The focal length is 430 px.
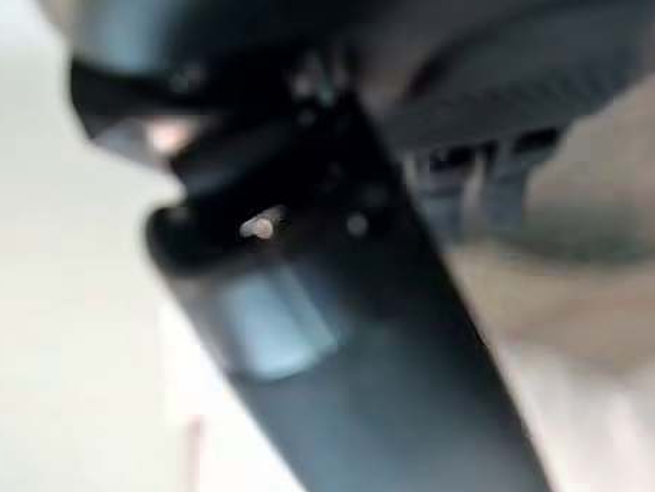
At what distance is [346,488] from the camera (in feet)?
0.244

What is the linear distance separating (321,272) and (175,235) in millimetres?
23

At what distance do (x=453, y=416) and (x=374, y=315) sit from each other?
2.1 centimetres

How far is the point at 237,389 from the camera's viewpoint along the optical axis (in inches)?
2.87

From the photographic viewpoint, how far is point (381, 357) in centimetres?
6.6

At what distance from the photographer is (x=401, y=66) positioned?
6.4cm

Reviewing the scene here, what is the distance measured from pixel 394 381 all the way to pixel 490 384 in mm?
18

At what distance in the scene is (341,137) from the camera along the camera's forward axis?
0.221 ft

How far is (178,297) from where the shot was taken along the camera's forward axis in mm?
67

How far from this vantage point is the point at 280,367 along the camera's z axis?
0.067 metres

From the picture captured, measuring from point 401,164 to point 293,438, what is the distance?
5.4cm

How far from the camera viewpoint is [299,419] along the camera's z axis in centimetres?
7.2

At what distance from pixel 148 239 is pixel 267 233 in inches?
0.78

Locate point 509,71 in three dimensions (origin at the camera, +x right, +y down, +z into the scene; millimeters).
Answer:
(28, -27, 67)

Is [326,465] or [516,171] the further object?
[516,171]

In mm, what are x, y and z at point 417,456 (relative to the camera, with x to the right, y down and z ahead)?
(14, 33, 68)

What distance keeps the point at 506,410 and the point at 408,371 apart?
0.023m

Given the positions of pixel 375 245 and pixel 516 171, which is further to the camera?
pixel 516 171

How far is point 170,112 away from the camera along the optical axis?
7.0 cm

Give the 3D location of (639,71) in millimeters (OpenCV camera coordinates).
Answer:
(51, -28, 69)
